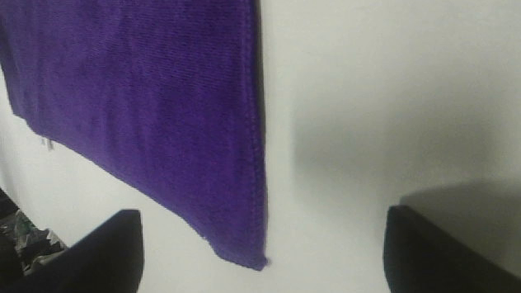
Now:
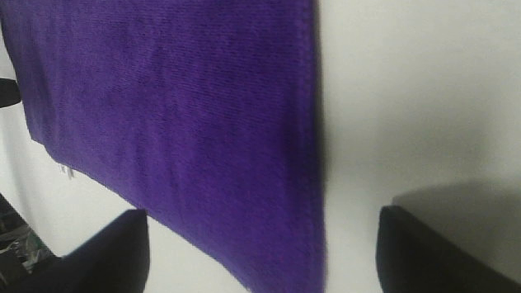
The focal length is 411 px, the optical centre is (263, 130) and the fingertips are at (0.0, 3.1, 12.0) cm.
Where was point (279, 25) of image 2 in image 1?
out of view
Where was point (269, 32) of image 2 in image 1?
out of view
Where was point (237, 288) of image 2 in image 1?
[195, 237]
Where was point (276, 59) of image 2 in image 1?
[223, 21]
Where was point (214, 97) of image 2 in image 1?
[173, 61]
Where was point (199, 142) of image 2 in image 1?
[161, 104]
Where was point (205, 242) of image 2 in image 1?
[169, 199]
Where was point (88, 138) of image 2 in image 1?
[65, 109]
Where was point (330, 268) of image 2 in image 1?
[270, 211]
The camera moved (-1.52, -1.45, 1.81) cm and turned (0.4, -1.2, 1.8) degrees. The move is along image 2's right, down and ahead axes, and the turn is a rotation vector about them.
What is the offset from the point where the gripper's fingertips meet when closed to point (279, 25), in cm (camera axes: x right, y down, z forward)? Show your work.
Match in image 1: out of view, so can't triangulate
Estimated depth: about 12.6 cm
Right of the camera = (x - centre x) * depth / focal length = (279 - 263) * 12.6 / 411 = 0.5 cm
Down from the camera = (y - centre y) * depth / focal length = (25 - 130) * 12.6 / 411 = -3.2 cm
From the fingertips = (right, down, depth) - fingertips = (0.5, -3.2, 12.6) - (0.0, 3.1, 12.0) = (0.5, -6.3, 0.6) cm
Is that point where the fingertips would close? no
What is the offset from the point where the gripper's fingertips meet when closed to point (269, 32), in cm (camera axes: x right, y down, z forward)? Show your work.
Match in image 1: out of view, so can't triangulate
Estimated depth: about 13.0 cm
Right of the camera = (x - centre x) * depth / focal length = (269 - 263) * 13.0 / 411 = 0.2 cm
Down from the camera = (y - centre y) * depth / focal length = (32 - 130) * 13.0 / 411 = -3.1 cm
From the fingertips = (right, down, depth) - fingertips = (0.2, -3.1, 13.0) - (0.0, 3.1, 12.0) = (0.2, -6.2, 1.0) cm
Is that point where the fingertips would close? no
